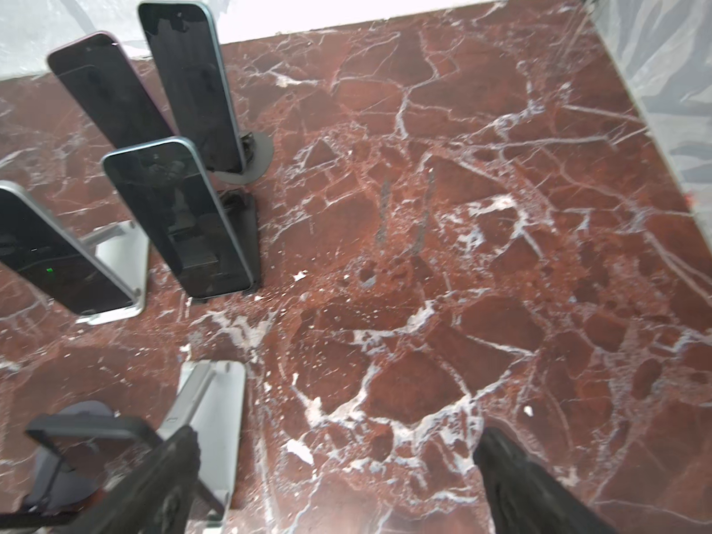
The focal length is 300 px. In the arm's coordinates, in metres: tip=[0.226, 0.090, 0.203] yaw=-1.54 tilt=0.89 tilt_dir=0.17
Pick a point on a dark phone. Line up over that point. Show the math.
Dark phone: pixel (180, 34)
Going straight down, the gripper lands at: (367, 420)
Error right in the picture ≈ -0.140 m
Error up in the picture ≈ 0.296 m
Picture right, in the arm's axes = (cos(yaw), sin(yaw)) = (cos(-1.54), sin(-1.54)) = (0.031, -1.000)
Picture up, in the arm's axes = (-sin(yaw), cos(yaw)) = (1.000, 0.031)
Move = error right × picture right + error up × picture up = -0.140 × (0.031, -1.000) + 0.296 × (1.000, 0.031) = (0.292, 0.149) m
Target = tip + move = (0.226, 0.090) + (0.292, 0.149) = (0.518, 0.239) m
Distance to move = √(0.292² + 0.149²) = 0.328 m
Lined up to begin with (within 0.02 m)? 0.328 ≥ 0.02, so no
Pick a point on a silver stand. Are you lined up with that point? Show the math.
Silver stand: pixel (210, 399)
Going straight down, the gripper lands at: (367, 420)
Error right in the picture ≈ -0.147 m
Error up in the picture ≈ 0.019 m
Picture right, in the arm's axes = (cos(yaw), sin(yaw)) = (cos(-1.54), sin(-1.54)) = (0.031, -1.000)
Picture up, in the arm's axes = (-sin(yaw), cos(yaw)) = (1.000, 0.031)
Move = error right × picture right + error up × picture up = -0.147 × (0.031, -1.000) + 0.019 × (1.000, 0.031) = (0.014, 0.148) m
Target = tip + move = (0.226, 0.090) + (0.014, 0.148) = (0.240, 0.238) m
Distance to move = √(0.014² + 0.148²) = 0.149 m
Lined up (within 0.02 m)? 0.149 ≥ 0.02, so no
